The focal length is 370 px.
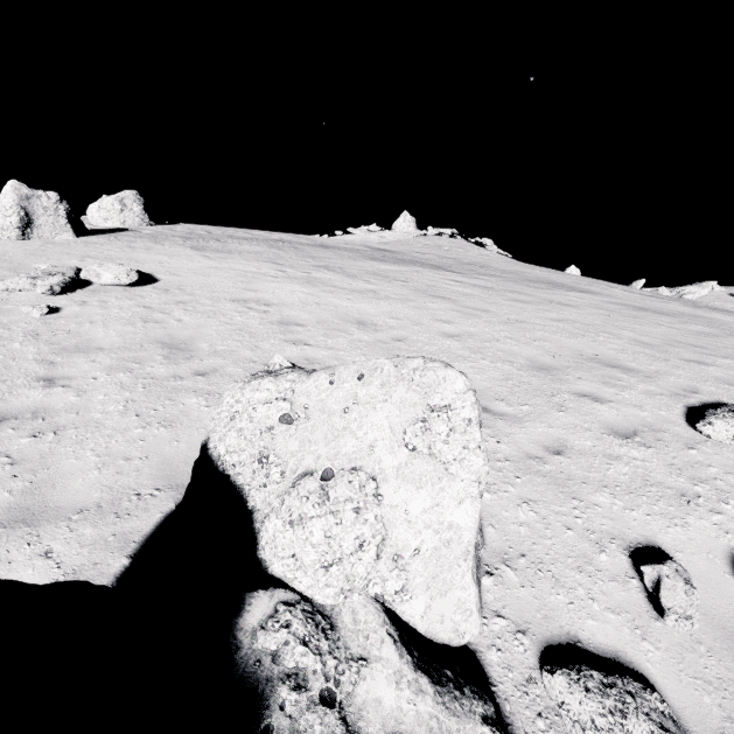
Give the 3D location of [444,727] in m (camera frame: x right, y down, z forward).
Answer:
(0.47, 2.21, 2.31)

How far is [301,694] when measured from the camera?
215cm

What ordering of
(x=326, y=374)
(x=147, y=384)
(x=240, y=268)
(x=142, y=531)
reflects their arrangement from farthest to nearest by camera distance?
(x=240, y=268)
(x=147, y=384)
(x=142, y=531)
(x=326, y=374)

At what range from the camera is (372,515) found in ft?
8.99

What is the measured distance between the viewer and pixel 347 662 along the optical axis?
2367 mm

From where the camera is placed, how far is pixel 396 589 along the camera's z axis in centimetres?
279

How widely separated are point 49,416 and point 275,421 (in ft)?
14.2

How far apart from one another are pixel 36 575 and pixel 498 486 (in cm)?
479

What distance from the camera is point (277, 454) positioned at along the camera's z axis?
3108 mm

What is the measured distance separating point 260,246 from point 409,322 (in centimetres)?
1220

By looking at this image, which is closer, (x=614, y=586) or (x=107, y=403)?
(x=614, y=586)

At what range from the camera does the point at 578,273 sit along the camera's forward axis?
251 ft

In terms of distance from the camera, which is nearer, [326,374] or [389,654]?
[389,654]

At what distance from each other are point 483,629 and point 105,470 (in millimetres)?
4427

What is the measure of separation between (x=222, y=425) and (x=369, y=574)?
5.74 feet

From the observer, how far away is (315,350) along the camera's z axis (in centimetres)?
772

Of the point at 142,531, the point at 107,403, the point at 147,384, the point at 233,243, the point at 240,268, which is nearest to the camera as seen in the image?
the point at 142,531

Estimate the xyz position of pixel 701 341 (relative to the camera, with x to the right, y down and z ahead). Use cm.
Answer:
(963, -74, 1077)

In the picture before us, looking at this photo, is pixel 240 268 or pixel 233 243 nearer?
pixel 240 268

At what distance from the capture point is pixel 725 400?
7.01 m

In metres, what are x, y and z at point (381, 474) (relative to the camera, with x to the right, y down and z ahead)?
(0.11, 0.82, 2.87)

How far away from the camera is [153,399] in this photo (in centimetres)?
582

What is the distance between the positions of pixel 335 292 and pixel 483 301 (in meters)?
4.90
